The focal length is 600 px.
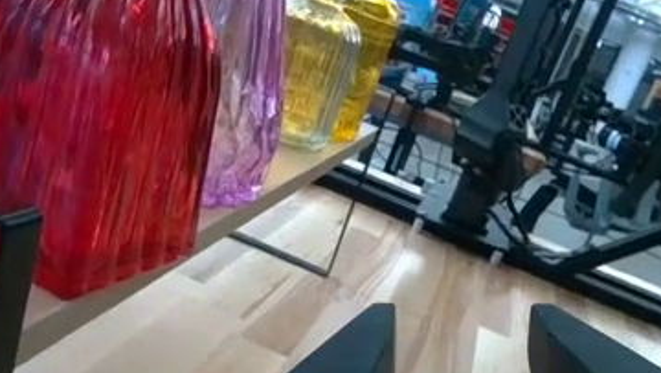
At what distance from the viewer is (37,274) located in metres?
0.167

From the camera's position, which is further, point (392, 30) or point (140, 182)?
point (392, 30)

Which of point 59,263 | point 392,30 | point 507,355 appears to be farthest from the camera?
point 507,355

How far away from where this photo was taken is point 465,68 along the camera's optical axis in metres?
1.802

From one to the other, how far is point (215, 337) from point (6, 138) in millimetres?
276

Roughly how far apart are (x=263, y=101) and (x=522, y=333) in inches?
16.48

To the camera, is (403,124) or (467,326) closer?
(467,326)

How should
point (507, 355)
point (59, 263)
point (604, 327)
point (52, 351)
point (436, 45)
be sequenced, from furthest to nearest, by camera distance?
point (436, 45), point (604, 327), point (507, 355), point (52, 351), point (59, 263)

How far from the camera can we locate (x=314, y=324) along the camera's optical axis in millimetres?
470

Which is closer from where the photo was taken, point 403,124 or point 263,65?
point 263,65

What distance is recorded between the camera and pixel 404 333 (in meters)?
0.498

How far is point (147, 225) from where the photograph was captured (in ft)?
0.608

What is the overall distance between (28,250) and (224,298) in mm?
338

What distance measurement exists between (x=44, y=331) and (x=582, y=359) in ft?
0.450

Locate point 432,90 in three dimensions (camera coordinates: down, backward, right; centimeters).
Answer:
(-30.0, -187.9, 32.6)

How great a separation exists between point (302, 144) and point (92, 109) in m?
0.209

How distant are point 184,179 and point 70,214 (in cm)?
3.7

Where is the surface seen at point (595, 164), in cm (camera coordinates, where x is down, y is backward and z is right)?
(-9.5, -236.9, 110.9)

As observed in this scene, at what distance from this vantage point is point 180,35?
0.173m

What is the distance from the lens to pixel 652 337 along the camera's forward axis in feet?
2.167

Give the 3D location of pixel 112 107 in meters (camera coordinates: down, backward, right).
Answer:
(-0.020, -0.164, -0.055)

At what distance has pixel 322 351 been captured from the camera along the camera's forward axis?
0.273 feet

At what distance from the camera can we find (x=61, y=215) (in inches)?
6.50
